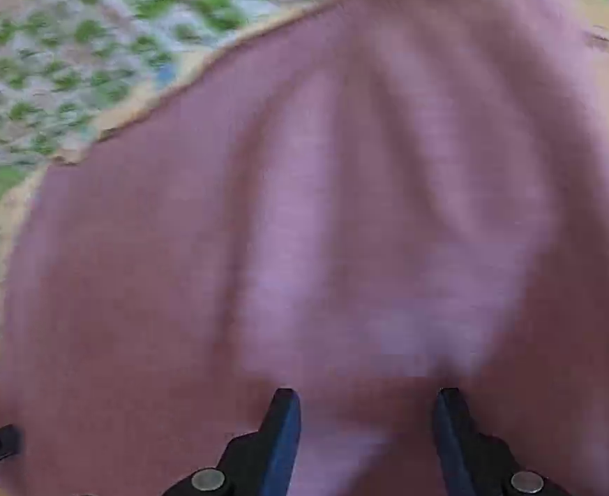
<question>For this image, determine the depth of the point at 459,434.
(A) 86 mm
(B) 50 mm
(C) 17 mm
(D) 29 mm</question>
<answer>A</answer>
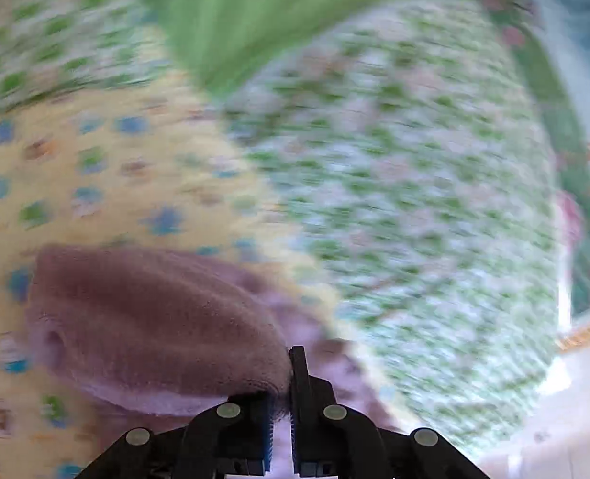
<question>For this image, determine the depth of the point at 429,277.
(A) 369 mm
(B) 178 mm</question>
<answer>A</answer>
